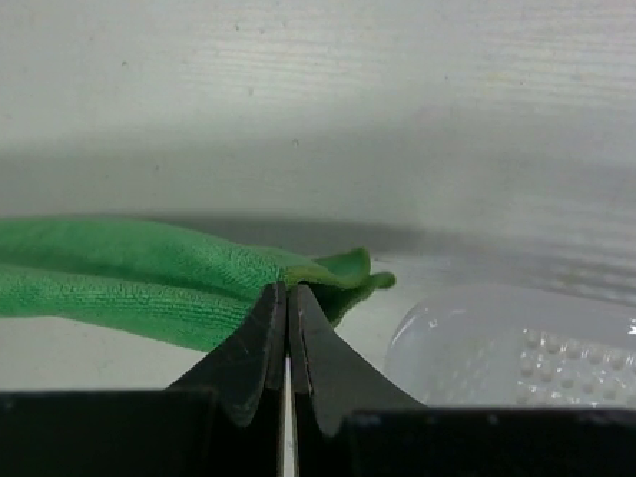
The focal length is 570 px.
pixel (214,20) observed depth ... 33 centimetres
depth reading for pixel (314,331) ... 11 centimetres
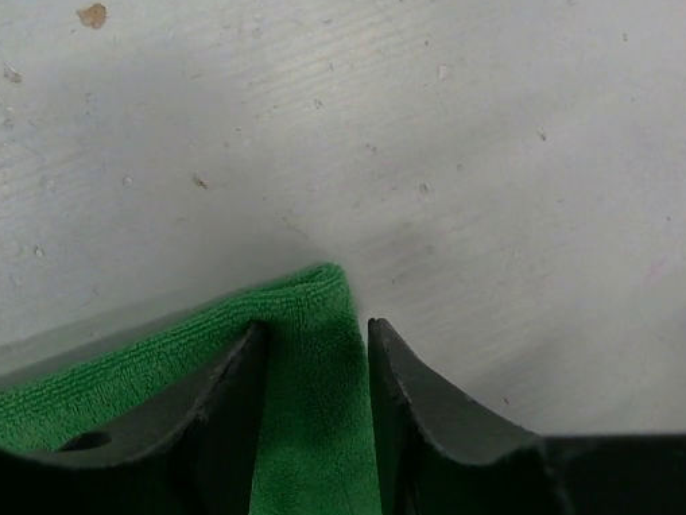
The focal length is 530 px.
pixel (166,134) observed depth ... 14 centimetres
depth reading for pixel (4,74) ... 12 centimetres
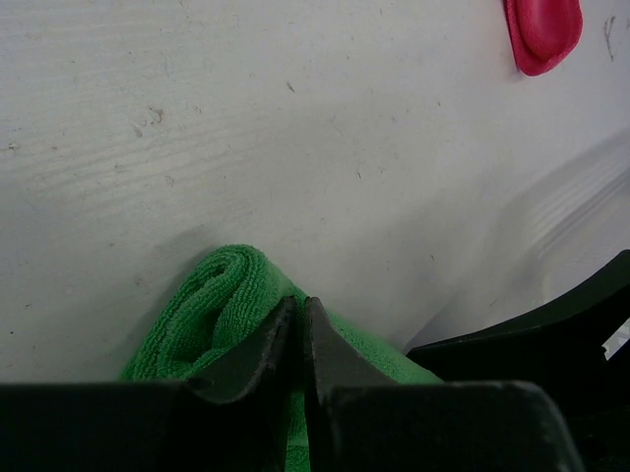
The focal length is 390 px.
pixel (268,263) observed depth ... 14 centimetres
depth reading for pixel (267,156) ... 16 centimetres
